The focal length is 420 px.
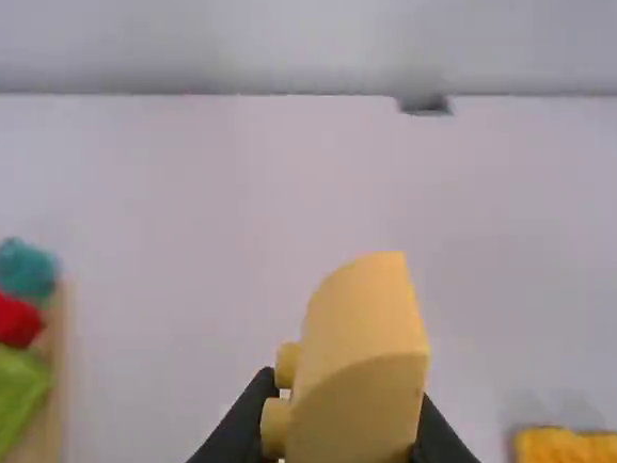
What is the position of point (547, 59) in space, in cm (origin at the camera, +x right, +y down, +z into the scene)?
(29.1, -21.1, 49.2)

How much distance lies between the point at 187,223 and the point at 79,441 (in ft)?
0.534

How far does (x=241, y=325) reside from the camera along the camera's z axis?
0.997 ft

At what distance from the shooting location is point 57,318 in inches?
10.89

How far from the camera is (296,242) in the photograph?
34.8 cm

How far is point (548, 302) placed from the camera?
361 millimetres

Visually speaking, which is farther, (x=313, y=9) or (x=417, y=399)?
(x=313, y=9)

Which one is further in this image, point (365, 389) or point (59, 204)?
point (59, 204)

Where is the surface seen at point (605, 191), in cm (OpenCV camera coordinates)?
(33.6, -4.6, 45.1)

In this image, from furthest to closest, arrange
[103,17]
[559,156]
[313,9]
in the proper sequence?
[559,156] → [313,9] → [103,17]

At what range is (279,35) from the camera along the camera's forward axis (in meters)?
0.403

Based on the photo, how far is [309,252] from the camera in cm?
34.5

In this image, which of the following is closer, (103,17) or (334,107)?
(103,17)

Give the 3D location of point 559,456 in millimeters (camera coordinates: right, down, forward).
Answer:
(173, 154, 273)

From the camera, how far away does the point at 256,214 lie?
1.165 feet

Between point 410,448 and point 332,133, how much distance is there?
0.380 meters

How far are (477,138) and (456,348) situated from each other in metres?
0.250

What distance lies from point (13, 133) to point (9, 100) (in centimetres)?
4.0

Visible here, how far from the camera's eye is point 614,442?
28.0cm

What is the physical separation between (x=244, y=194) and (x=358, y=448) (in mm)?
315

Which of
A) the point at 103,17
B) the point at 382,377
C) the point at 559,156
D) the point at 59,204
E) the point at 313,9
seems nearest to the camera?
the point at 382,377

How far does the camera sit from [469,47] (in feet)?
1.495

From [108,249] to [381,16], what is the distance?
0.325 meters
